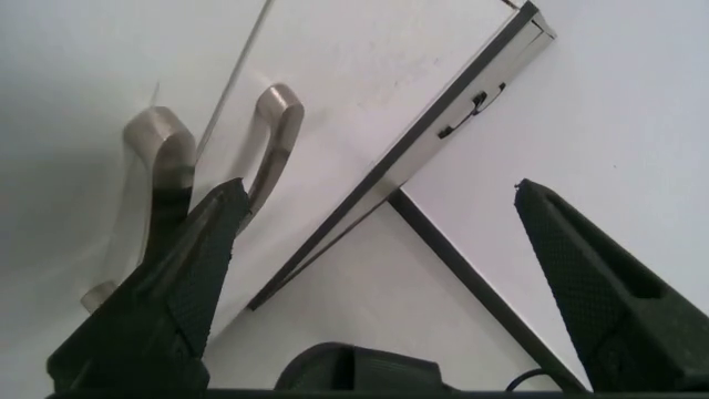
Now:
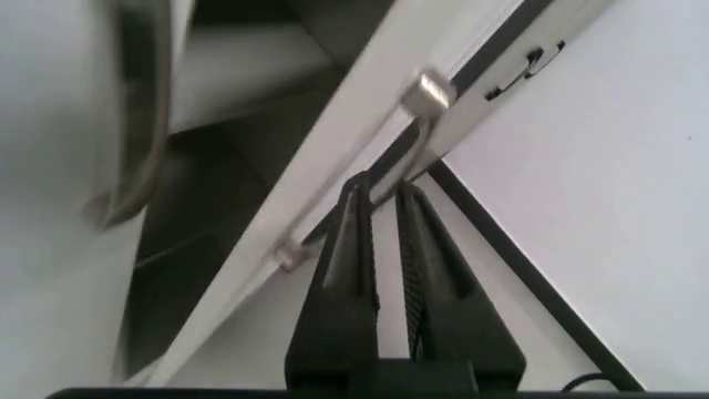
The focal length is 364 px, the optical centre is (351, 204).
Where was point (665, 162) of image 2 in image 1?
[599, 189]
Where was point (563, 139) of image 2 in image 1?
[511, 169]
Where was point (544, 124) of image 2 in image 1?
[493, 156]
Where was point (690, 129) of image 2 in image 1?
[616, 159]
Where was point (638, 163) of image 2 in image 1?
[577, 190]
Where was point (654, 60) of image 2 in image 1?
[582, 99]
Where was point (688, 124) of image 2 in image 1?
[614, 155]
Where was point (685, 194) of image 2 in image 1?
[618, 217]
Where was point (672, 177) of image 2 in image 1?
[607, 202]
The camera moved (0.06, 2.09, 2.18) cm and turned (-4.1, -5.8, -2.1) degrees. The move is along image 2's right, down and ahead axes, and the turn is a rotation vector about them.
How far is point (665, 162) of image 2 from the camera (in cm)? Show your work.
Match in image 1: (599, 189)
Lens distortion: small
Corrected for the turn = (599, 189) rotated by (4.1, 5.8, 2.1) degrees = (660, 171)
Parallax in y = 171 - 162 = 9 px, too small to triangulate
Depth ~ 88.8 cm
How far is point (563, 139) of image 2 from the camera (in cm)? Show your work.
Match in image 1: (511, 169)
Lens distortion: small
Corrected for the turn = (511, 169) rotated by (4.1, 5.8, 2.1) degrees = (561, 147)
Parallax in y = 147 - 139 = 8 px, too small to triangulate
Depth ~ 101.4 cm
